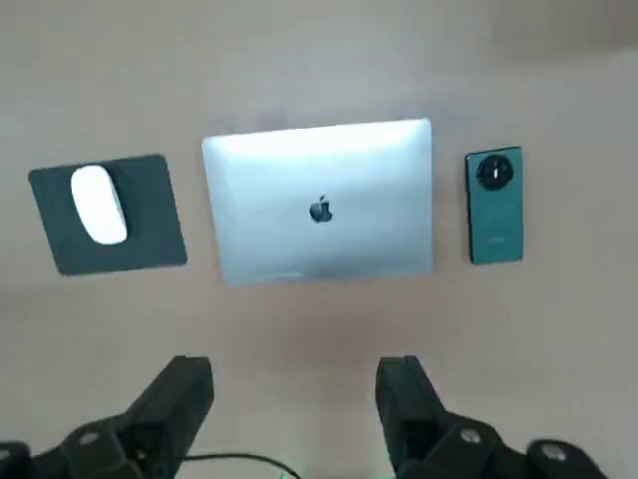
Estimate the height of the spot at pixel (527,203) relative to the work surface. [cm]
0.0

